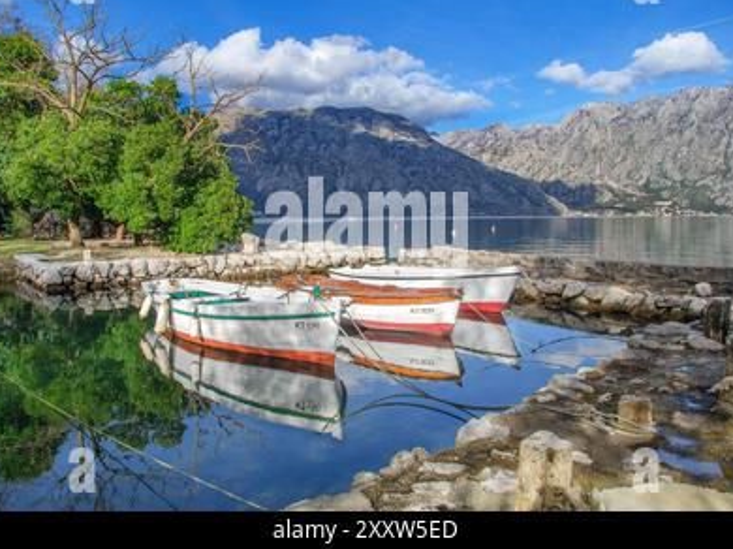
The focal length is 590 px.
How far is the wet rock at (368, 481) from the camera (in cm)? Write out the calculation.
Opposite edges: (351, 480), (382, 480)
Physical size ≈ 39.1 cm
Apparent size = 382 - 351 = 31 px
Distance from the camera = focal length · physical size / apparent size = 590 · 39.1 / 31 = 744.2 cm
